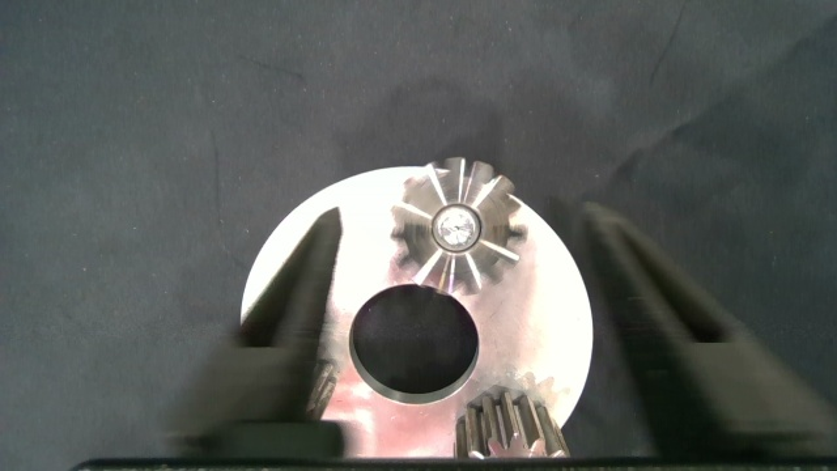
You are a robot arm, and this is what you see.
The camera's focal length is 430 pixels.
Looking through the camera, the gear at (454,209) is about 12.2 cm away.
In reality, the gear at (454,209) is 3.5 cm wide.
